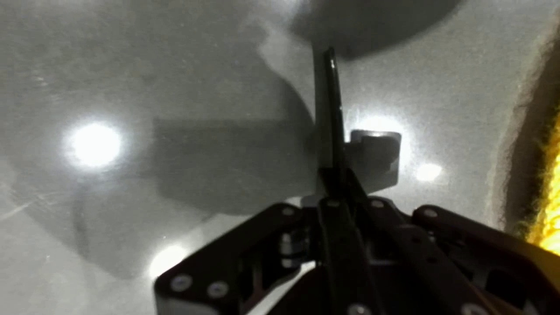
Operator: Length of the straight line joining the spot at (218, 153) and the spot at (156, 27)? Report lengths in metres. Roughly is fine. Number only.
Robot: 0.07
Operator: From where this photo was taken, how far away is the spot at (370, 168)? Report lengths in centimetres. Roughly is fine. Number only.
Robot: 17
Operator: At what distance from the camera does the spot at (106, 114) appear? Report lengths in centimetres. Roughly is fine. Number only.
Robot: 16
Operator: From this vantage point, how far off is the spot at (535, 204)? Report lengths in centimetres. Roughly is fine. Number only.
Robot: 17
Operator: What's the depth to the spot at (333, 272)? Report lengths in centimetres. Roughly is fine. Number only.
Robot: 8
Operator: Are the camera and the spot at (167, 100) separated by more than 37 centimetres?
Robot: no
